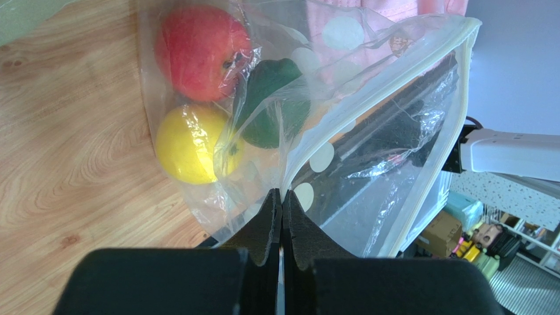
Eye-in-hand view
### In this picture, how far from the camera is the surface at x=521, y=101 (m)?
approx. 0.647m

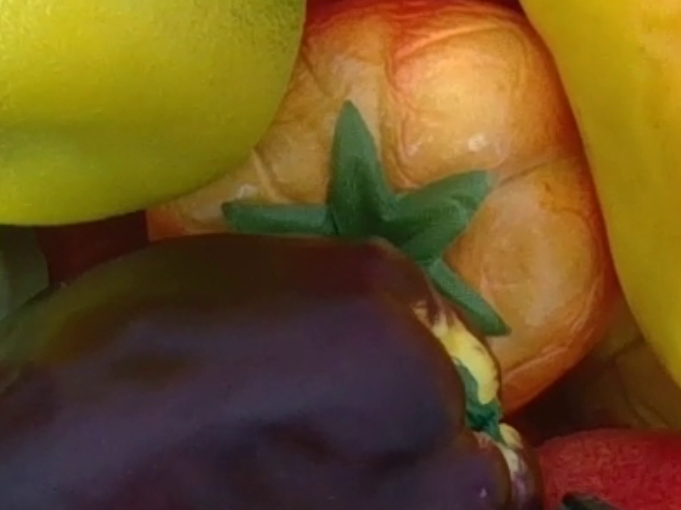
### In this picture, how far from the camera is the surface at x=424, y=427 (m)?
approx. 0.134m

